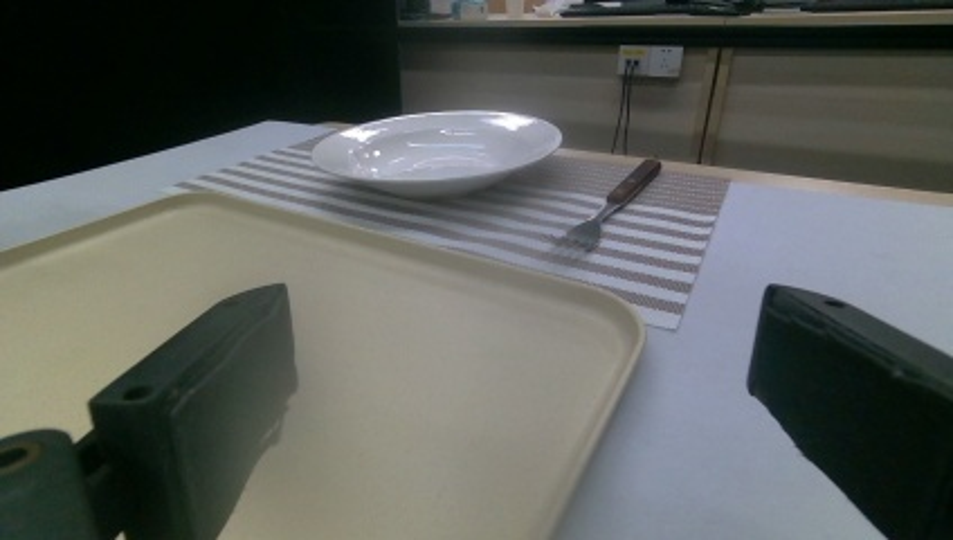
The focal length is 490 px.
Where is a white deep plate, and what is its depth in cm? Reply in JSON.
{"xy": [439, 154], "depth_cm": 47.7}
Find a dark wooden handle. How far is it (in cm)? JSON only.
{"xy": [643, 174], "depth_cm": 39.7}
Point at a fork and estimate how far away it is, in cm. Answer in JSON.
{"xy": [583, 235], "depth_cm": 32.3}
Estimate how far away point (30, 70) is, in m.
0.676
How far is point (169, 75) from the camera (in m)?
0.833
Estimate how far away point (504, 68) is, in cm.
155.4
